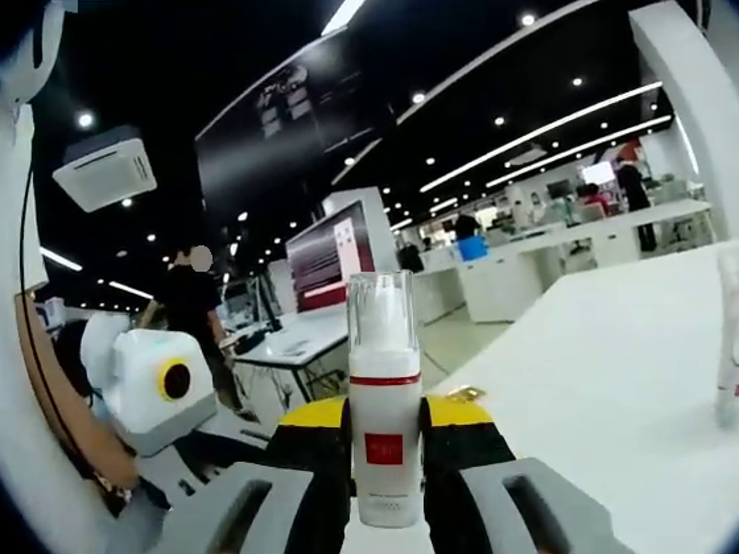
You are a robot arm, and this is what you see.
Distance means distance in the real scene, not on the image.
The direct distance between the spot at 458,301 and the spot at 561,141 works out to 13 feet.
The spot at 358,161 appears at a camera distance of 14 feet.
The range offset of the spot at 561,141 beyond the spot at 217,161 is 11 feet.
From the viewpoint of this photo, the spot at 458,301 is 13 feet away.
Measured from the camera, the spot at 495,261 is 9 feet away.
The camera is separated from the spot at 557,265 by 10 feet.
